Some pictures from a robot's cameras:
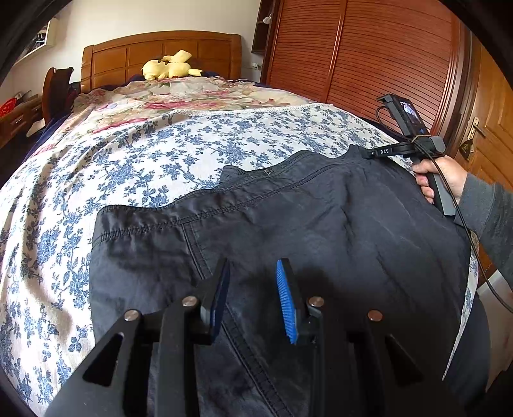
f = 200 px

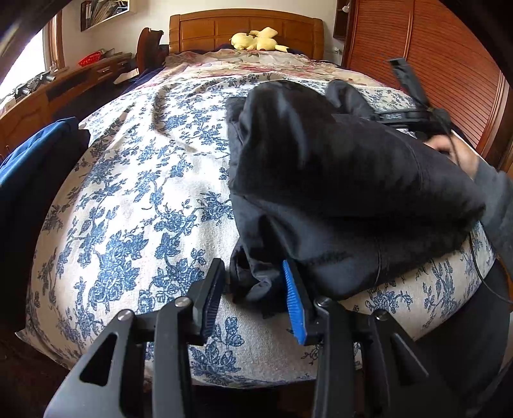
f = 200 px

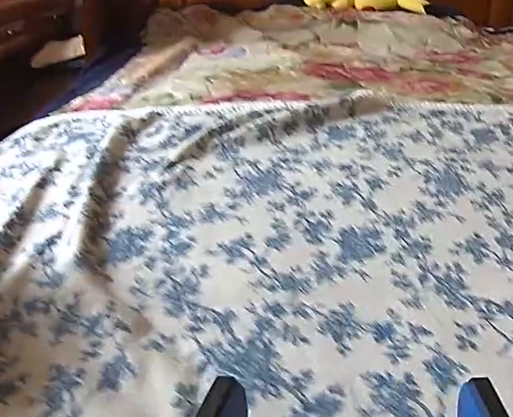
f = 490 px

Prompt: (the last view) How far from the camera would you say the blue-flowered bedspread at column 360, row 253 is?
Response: around 43.5 cm

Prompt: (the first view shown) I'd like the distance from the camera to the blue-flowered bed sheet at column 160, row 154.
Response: around 35.7 cm

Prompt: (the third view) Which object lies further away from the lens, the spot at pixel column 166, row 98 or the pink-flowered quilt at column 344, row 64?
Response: the pink-flowered quilt at column 344, row 64

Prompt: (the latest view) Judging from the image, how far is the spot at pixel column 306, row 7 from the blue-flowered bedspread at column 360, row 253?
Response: around 139.7 cm

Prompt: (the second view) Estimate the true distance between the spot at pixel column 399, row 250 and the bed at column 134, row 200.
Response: around 23.2 cm

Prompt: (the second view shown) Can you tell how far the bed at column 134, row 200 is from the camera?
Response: around 17.1 cm

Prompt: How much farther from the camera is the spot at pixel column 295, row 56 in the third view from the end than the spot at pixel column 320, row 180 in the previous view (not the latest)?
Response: 96.8 cm

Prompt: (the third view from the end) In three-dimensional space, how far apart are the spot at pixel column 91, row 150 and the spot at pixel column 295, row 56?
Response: around 140.6 cm

